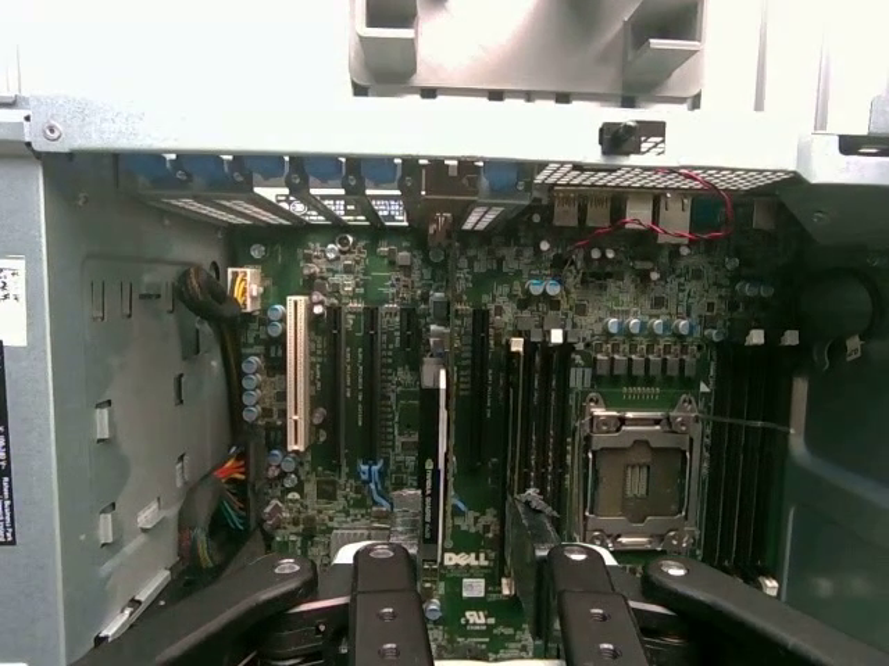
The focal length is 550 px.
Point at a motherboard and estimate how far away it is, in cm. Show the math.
Position in the image: (470, 398)
Opposite edges: (265, 447), (712, 425)
Apparent size = √((712 − 265)² + (447 − 425)²) = 448 px
True size ≈ 26.1 cm
Distance = focal length × true size / apparent size = 550 × 26.1 / 448 = 32.0 cm
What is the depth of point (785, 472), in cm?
32.4
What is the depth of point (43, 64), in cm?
31.4
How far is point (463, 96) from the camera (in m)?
0.32
